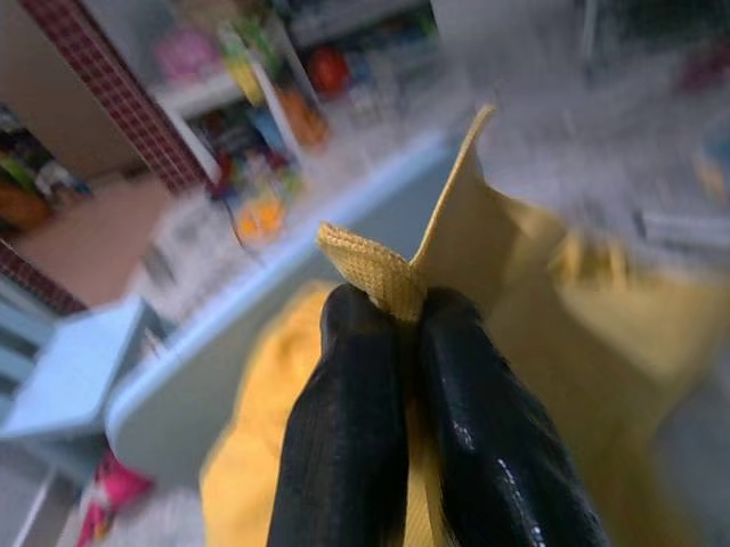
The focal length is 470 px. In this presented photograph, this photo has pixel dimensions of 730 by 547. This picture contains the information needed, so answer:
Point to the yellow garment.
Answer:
[479,228]

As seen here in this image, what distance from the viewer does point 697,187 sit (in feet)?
3.299

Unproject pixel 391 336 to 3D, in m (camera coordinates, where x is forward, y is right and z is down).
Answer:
(0.072, 0.003, 0.010)

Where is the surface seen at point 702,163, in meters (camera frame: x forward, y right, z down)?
(1.038, 0.745, -0.248)

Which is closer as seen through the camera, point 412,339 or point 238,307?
point 412,339

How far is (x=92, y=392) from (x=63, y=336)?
24.0cm

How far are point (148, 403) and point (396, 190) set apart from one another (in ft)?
0.750

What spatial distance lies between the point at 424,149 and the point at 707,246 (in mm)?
835

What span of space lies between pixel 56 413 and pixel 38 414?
0.048 meters

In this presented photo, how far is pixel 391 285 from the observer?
79mm

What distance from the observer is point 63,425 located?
86.6cm

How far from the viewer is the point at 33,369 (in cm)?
100.2

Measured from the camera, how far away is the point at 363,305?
7.7 cm

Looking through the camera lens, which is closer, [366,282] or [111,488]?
[366,282]

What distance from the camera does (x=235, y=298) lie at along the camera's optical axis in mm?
332

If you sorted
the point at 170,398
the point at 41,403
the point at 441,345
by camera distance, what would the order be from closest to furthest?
the point at 441,345 < the point at 170,398 < the point at 41,403

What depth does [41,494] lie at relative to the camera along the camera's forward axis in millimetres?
1022

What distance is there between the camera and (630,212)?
1037mm
